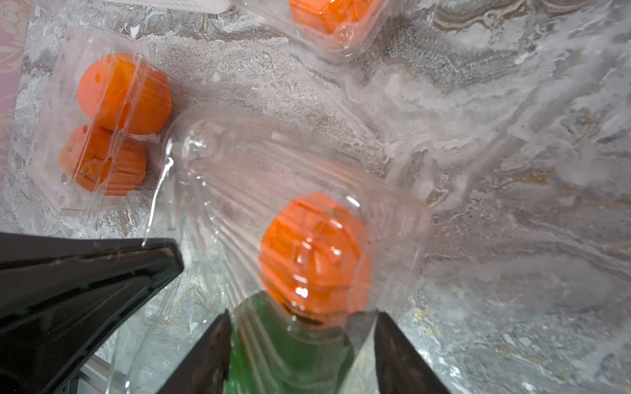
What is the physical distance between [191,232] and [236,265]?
65 mm

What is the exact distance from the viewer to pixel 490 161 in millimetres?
161

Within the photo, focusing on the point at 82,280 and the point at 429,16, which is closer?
the point at 82,280

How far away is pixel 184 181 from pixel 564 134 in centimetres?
29.6

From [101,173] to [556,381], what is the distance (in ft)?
1.158

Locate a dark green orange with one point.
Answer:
(290, 361)

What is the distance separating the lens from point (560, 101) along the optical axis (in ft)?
0.491

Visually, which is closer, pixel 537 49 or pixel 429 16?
pixel 537 49

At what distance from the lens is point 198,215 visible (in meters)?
0.249

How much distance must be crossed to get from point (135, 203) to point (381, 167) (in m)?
0.288

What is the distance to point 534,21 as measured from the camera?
0.155 metres

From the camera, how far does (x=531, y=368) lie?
151 millimetres

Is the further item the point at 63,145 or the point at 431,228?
the point at 63,145

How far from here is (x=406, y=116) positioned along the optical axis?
0.592 ft

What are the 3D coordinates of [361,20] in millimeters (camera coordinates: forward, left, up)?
(160, -29, 105)

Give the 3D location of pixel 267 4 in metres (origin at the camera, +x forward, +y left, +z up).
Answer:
(0.232, 0.046, 0.171)

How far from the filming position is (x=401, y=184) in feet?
0.589

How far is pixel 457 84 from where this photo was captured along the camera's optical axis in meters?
0.169
